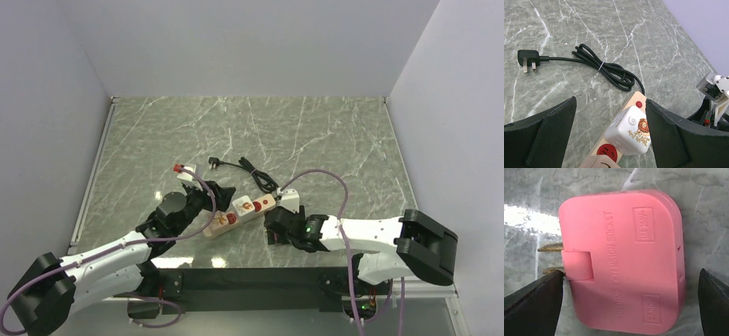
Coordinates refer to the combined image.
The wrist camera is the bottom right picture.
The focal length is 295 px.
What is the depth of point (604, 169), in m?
0.143
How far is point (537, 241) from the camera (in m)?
0.155
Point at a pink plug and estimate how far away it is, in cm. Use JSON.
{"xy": [623, 260], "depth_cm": 13.2}
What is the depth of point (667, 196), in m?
0.135
